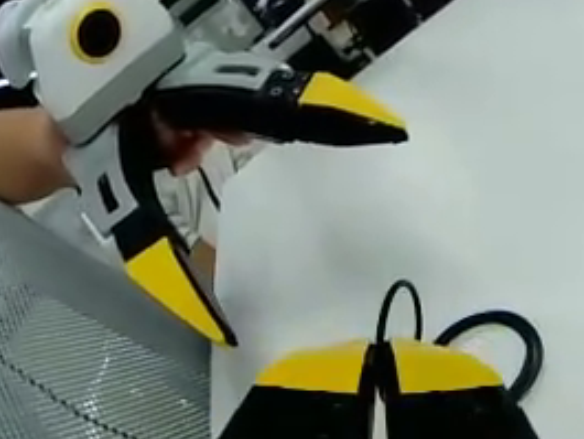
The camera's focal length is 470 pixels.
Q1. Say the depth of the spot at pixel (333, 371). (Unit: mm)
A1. 93 millimeters

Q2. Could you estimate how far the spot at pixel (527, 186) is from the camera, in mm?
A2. 196 millimeters

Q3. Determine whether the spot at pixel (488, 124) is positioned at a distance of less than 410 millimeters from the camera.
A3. yes

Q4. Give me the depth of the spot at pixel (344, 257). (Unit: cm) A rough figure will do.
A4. 27 centimeters

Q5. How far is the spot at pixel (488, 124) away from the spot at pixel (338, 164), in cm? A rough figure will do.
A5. 15 centimeters

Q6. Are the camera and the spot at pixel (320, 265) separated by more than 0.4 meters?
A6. no

